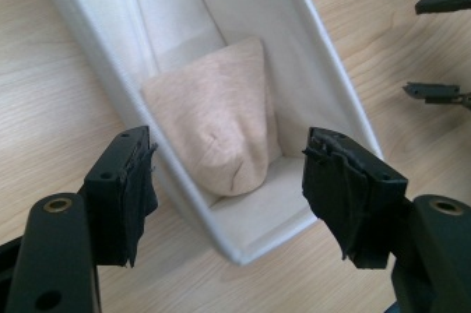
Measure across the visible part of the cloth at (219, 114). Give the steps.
Real size ≈ 9.6 cm
Edges: (198, 59), (250, 190)
Size in the image = √((250 - 198)² + (190 - 59)²) = 141 px
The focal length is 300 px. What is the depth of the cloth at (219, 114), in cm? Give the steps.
Depth = focal length × real size / size in the image = 300 × 9.6 / 141 = 20.4 cm
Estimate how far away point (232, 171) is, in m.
0.205
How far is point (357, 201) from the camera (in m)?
0.078
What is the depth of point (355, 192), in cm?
7.9
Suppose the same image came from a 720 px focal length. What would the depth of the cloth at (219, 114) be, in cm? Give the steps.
Depth = focal length × real size / size in the image = 720 × 9.6 / 141 = 49.0 cm
